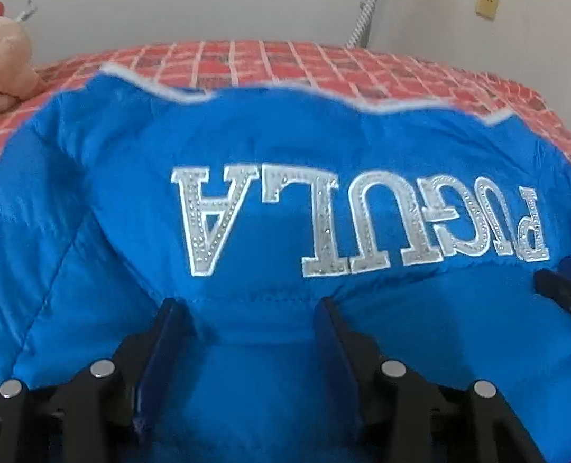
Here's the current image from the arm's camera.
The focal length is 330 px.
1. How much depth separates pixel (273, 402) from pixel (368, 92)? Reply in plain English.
Pixel (368, 92) sits 26.5 cm further back.
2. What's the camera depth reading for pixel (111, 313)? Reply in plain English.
Looks like 10.2 cm.
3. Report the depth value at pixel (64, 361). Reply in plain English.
Depth: 8.4 cm.
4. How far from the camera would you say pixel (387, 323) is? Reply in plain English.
It's about 11.7 cm away.
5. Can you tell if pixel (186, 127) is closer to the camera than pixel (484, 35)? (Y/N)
Y
